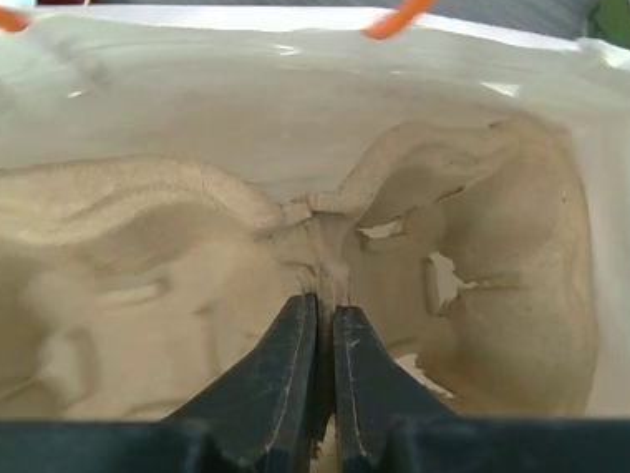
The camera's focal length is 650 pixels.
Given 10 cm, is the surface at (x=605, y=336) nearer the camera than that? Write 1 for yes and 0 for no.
0
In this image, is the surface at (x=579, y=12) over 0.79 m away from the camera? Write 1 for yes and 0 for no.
0
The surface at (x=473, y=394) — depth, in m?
0.196 m
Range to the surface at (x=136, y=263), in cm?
17.1 cm
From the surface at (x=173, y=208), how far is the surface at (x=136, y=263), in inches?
0.9 in
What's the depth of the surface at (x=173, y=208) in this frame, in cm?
15.7 cm
